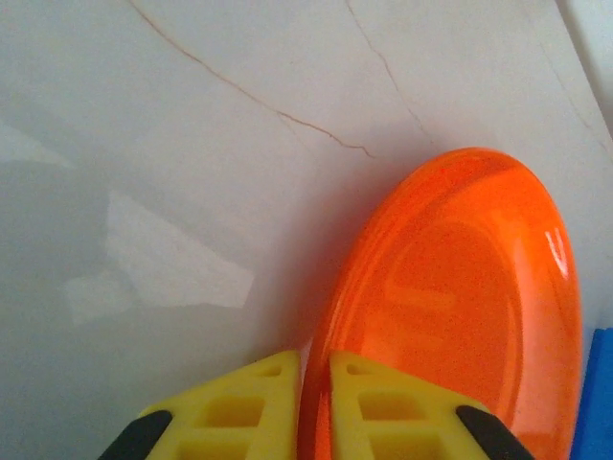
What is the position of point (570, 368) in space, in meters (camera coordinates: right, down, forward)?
(0.118, 0.063, 0.168)

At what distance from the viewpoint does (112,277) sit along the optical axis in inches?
2.87

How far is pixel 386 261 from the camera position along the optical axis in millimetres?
111

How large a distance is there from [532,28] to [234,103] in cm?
16.5

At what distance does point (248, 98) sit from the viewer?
0.293 ft

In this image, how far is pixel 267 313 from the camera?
0.093 metres

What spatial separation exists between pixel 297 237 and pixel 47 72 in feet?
0.203

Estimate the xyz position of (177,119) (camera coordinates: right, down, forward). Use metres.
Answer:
(-0.028, -0.023, 0.080)

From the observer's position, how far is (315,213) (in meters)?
0.102

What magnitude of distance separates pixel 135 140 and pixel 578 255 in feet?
0.776

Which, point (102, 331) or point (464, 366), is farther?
point (464, 366)

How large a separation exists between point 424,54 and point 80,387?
0.445 feet

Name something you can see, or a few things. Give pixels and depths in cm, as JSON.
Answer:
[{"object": "orange plate", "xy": [450, 307], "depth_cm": 13.3}]

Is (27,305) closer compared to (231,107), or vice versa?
(27,305)

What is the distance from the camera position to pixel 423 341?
0.407 ft

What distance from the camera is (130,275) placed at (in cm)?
7.5

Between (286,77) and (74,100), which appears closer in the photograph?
(74,100)

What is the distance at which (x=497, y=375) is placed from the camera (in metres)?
0.155
